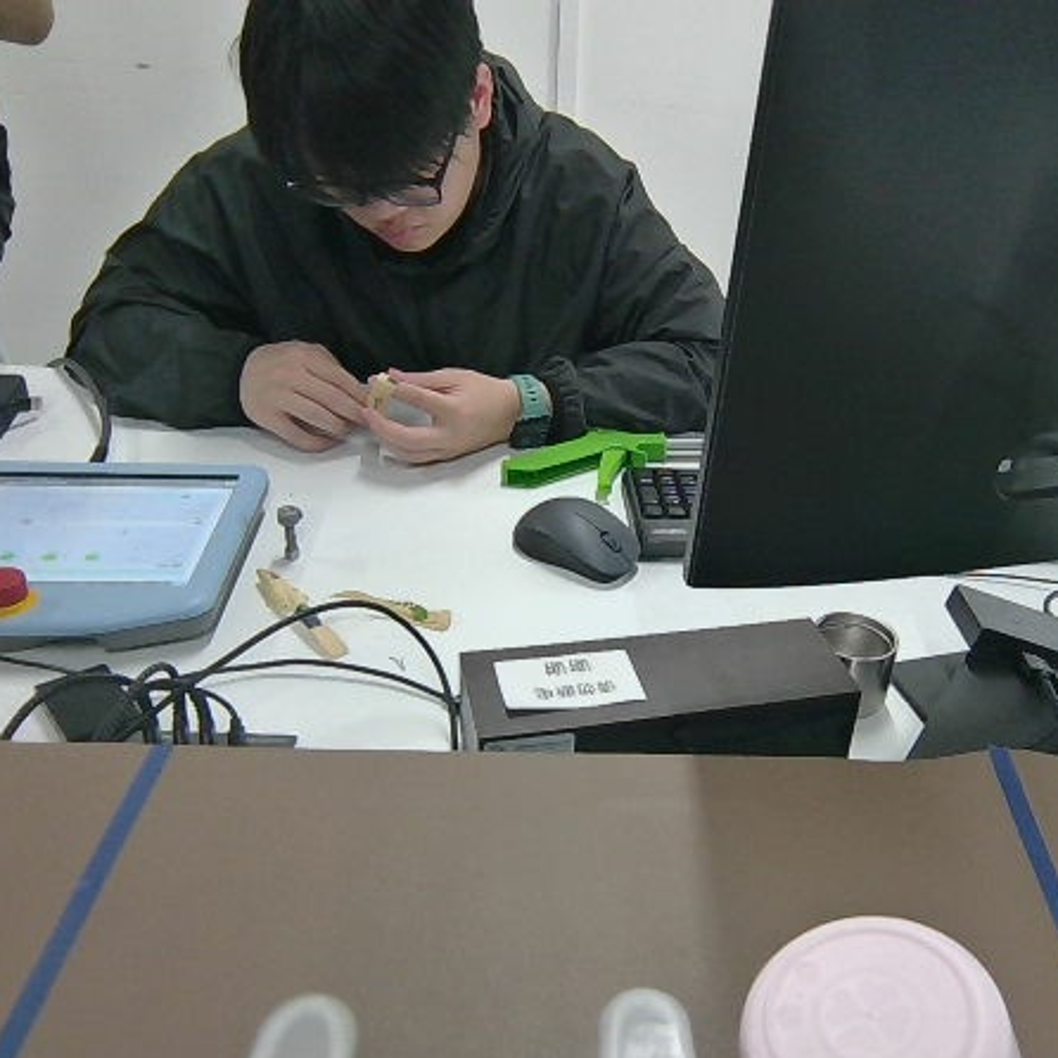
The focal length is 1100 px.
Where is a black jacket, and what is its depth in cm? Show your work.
Pixel: (565, 283)
Endpoints: (123, 236), (692, 254)
Apparent size = √((692 - 123)² + (254 - 236)²) = 569 px
Real size ≈ 57.4 cm
Depth = focal length × real size / apparent size = 1100 × 57.4 / 569 = 111.0 cm
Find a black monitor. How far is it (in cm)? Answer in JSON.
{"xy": [1023, 212], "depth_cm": 52.1}
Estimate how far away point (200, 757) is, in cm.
50.0
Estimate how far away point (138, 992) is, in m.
0.40
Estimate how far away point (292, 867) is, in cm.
45.0
